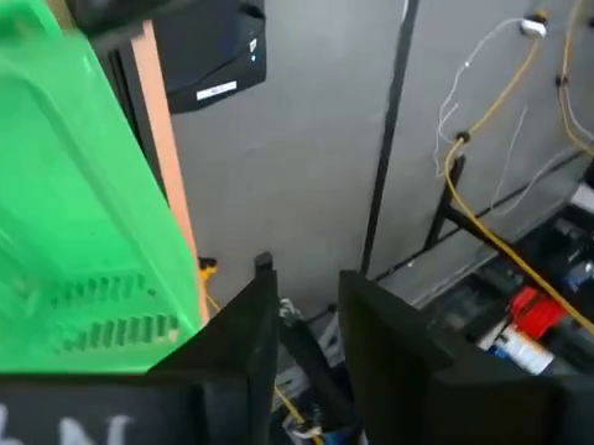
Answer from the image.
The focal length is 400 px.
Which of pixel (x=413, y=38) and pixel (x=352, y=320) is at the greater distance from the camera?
pixel (x=413, y=38)
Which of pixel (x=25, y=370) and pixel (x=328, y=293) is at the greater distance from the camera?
pixel (x=328, y=293)
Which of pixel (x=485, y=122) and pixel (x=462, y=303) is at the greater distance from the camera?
pixel (x=462, y=303)
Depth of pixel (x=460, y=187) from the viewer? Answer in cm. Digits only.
238
